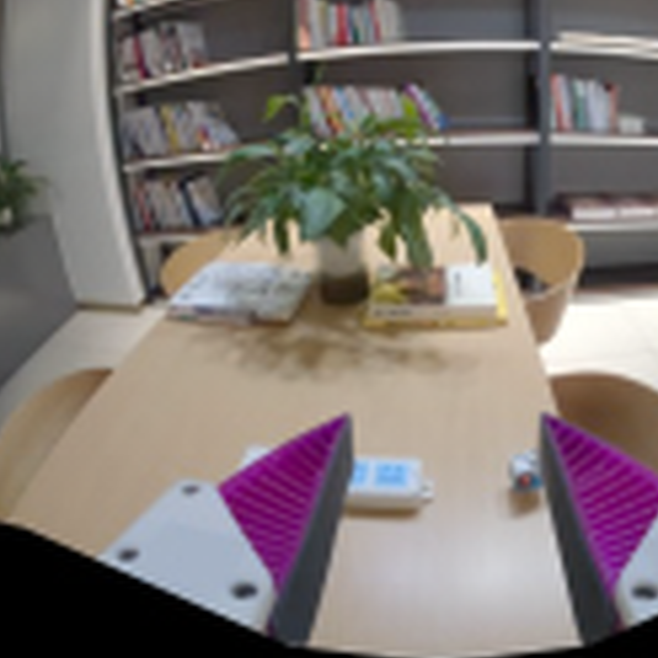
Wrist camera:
distance from pixel (248, 125) to pixel (473, 147) (metres): 1.18
deeper object, pixel (473, 147) vs pixel (403, 516): pixel (473, 147)
spatial distance pixel (403, 516) to pixel (136, 329) (metres): 2.34
pixel (141, 361) or pixel (248, 125) nearer camera: pixel (141, 361)
pixel (633, 184) z distance from camera (metres): 1.98
estimated depth of pixel (109, 163) (metres): 2.22
